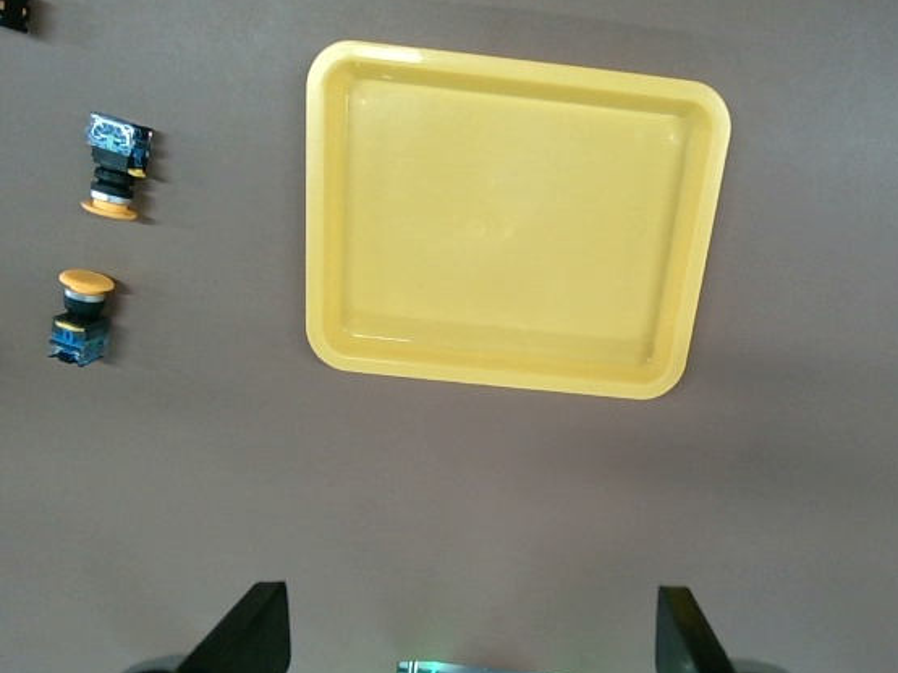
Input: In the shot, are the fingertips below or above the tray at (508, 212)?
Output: below
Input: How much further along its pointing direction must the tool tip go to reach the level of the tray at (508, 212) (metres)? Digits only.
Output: 0.395
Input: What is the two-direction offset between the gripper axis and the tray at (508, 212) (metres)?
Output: right by 0.003, then up by 0.153
